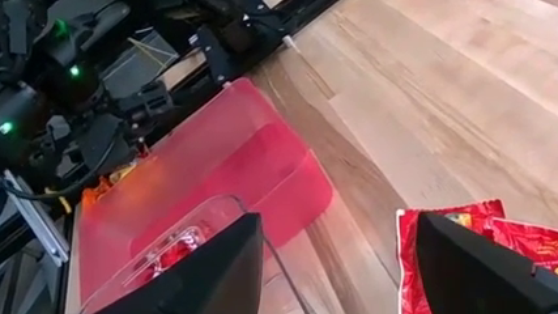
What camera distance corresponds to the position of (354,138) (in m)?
0.426

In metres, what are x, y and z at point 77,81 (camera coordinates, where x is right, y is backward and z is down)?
(-0.214, -0.466, -0.080)

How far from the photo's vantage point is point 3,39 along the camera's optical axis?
16.19 inches

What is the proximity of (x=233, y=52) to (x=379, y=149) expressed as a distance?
31.1cm

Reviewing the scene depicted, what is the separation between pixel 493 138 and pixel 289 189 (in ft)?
0.567

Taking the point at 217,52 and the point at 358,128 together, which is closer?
the point at 358,128

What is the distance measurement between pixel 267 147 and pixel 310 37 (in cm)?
19.0

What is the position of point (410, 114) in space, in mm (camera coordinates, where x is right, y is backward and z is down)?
(128, -402, -41)

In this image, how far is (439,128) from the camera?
1.222 ft

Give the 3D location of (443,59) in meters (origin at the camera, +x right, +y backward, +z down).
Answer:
(0.167, -0.419, -0.099)

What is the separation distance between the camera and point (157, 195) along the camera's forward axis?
20.43 inches

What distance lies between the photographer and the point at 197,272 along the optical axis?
73 mm

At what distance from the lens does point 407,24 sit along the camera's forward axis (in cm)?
48.5

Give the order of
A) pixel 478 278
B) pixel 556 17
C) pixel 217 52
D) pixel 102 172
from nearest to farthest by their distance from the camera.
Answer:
pixel 478 278 < pixel 556 17 < pixel 102 172 < pixel 217 52

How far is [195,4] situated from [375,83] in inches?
10.11

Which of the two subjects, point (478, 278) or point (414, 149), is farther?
point (414, 149)

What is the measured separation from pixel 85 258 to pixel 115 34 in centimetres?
67.6

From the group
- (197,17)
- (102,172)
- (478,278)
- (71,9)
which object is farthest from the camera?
(71,9)

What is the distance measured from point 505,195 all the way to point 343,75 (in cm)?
24.6

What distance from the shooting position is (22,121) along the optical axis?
0.431 meters

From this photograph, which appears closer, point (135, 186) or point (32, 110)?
point (32, 110)

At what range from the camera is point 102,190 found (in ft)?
2.018

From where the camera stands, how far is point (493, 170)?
1.050ft
